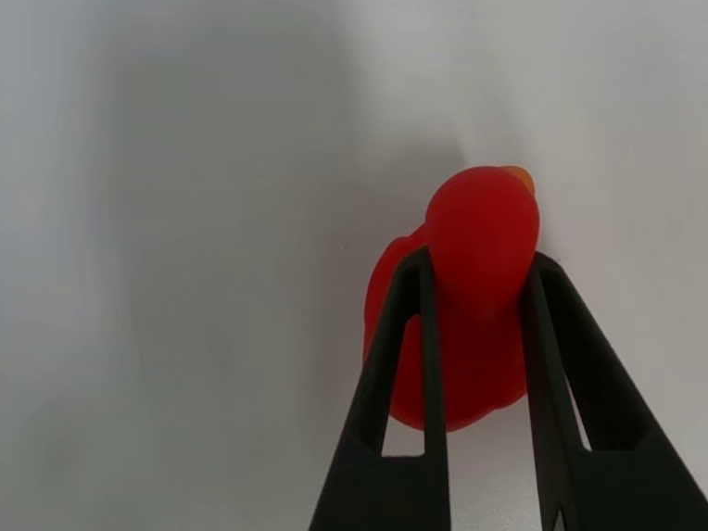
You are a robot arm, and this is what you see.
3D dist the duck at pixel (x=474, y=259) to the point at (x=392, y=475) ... 0.051m.
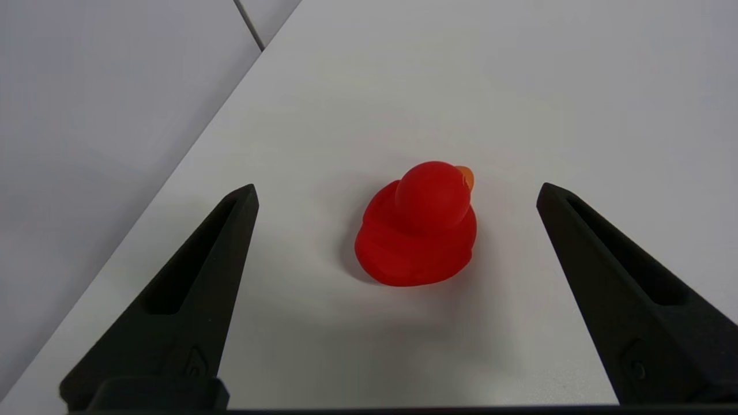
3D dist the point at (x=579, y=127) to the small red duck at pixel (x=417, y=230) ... 0.098m.
